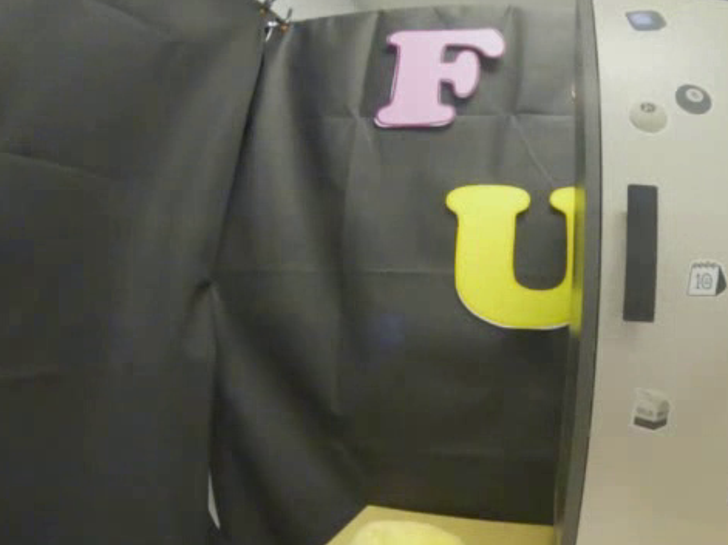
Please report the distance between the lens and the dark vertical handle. approx. 428 millimeters
